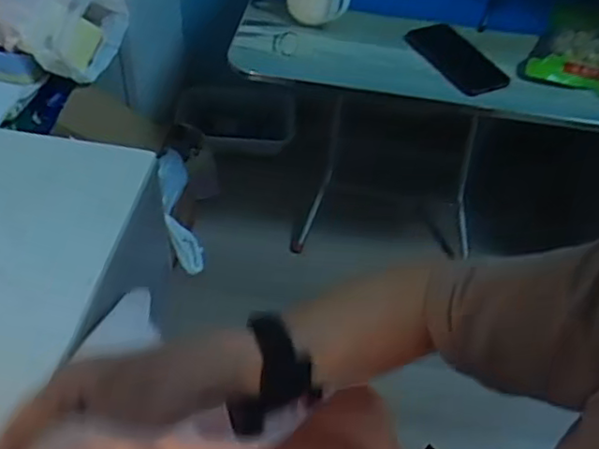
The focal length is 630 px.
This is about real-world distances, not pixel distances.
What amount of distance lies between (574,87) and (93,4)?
777 millimetres

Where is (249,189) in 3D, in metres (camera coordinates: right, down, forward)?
(-0.135, -0.095, 1.692)

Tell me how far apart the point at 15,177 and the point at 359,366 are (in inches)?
23.18

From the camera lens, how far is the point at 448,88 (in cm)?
86.5

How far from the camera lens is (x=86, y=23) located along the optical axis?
107.0cm

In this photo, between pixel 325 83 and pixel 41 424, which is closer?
pixel 41 424

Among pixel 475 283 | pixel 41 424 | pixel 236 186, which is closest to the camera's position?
pixel 41 424

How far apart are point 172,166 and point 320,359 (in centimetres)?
78.1

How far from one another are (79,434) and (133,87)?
3.852ft

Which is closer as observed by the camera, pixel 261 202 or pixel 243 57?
pixel 243 57

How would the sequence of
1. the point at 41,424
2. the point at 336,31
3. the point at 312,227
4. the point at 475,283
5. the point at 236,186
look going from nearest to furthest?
the point at 41,424 → the point at 475,283 → the point at 336,31 → the point at 312,227 → the point at 236,186

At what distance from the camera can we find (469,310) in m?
0.43

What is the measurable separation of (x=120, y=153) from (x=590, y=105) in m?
0.64

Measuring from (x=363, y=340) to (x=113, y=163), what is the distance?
1.696ft

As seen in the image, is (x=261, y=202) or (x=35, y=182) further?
(x=261, y=202)

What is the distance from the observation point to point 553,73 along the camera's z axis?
34.49 inches

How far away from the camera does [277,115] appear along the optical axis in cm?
133.8

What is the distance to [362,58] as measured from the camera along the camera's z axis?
902 mm

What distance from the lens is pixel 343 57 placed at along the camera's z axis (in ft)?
2.94

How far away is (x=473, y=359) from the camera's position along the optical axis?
17.49 inches

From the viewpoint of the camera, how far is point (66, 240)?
2.832 ft

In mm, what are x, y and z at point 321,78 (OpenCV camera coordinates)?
(30, -201, 863)

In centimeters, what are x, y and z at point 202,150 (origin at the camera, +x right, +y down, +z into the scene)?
(-21.2, -16.3, 137.8)
